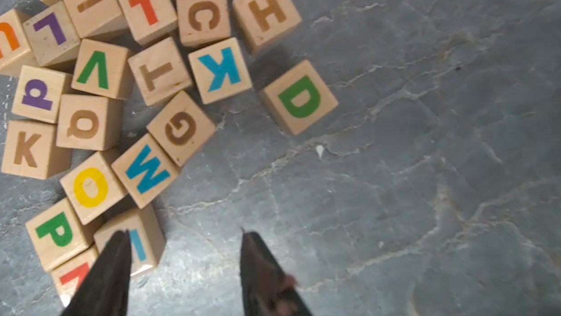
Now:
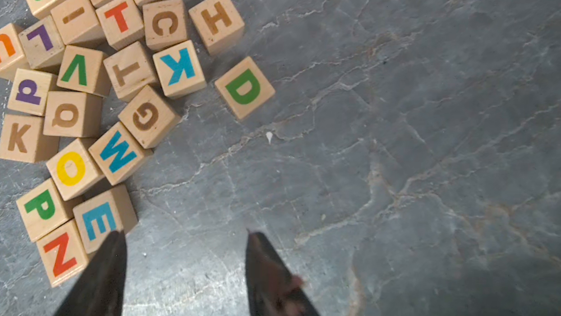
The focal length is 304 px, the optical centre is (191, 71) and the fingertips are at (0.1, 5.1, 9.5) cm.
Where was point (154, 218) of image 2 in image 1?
[185, 240]
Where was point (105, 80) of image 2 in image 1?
[129, 81]
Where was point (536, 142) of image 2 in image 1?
out of view
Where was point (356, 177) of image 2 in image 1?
[420, 200]
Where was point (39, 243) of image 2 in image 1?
[55, 273]
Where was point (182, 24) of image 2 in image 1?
[225, 17]
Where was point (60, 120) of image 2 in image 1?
[76, 129]
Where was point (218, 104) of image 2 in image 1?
[259, 112]
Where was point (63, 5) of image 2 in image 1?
out of view
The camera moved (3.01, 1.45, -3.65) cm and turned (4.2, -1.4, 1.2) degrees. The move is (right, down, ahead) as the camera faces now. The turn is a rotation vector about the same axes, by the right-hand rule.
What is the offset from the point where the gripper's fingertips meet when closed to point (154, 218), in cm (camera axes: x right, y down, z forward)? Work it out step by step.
Same point in image 1: (185, 240)
Lens distortion: small
Corrected for the turn = (185, 240) rotated by (-4.2, 1.4, -1.2) degrees = (196, 270)
Shift in y = 270 - 218 = 52 px
Pixels from centre = 270 - 71 = 199 px
Depth = (focal length × move down - pixels from centre × move ahead) / shift = (304 × 1.45 - 199 × (-3.65)) / 52 = (440.8 - (-726.35)) / 52 = 1167.15 / 52 = 22.4 cm
Right of the camera ≈ -2.7 cm
Down from the camera ≈ 10.1 cm
From the fingertips = (right, down, depth) - fingertips = (-2.7, 10.1, 22.4) - (0.1, 5.1, 9.5) = (-2.8, 5.0, 12.9) cm
Between the fingers? no
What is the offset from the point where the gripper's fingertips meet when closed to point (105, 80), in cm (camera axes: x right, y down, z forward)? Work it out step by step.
Same point in image 1: (129, 81)
Lens distortion: small
Corrected for the turn = (129, 81) rotated by (-4.2, 1.4, -1.2) degrees = (137, 105)
Shift in x = 137 - 105 = 32 px
Pixels from centre = 137 - 191 = -54 px
Depth = (focal length × move right - pixels from centre × move ahead) / shift = (304 × 3.01 - (-54) × (-3.65)) / 32 = (915.04 - 197.1) / 32 = 717.94 / 32 = 22.4 cm
Right of the camera = (x - centre x) × depth / focal length = (105 - 191) × 22.4 / 304 = -6.3 cm
Down from the camera = (y - centre y) × depth / focal length = (80 - 71) × 22.4 / 304 = 0.7 cm
From the fingertips = (right, down, depth) - fingertips = (-6.3, 0.7, 22.4) - (0.1, 5.1, 9.5) = (-6.4, -4.4, 12.9) cm
Between the fingers? no
